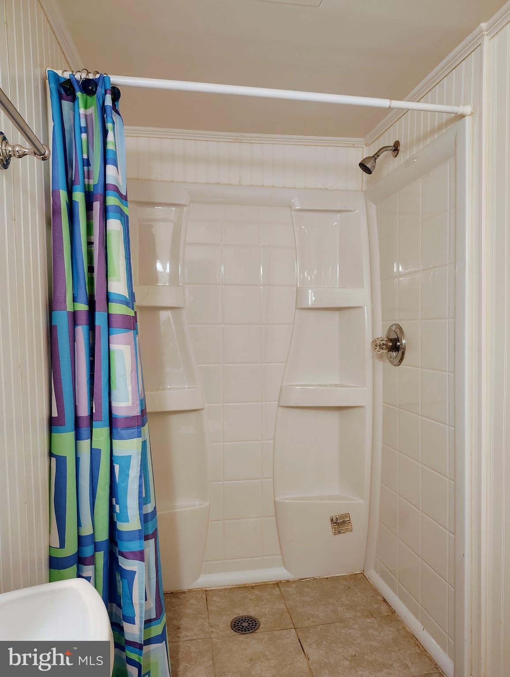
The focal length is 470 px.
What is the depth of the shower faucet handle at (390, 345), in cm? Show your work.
Endpoints: (395, 323), (395, 366)
Actual size: about 17.2 cm
Apparent size = 366 - 323 = 43 px
Depth = focal length * actual size / apparent size = 470 * 17.2 / 43 = 188.0 cm
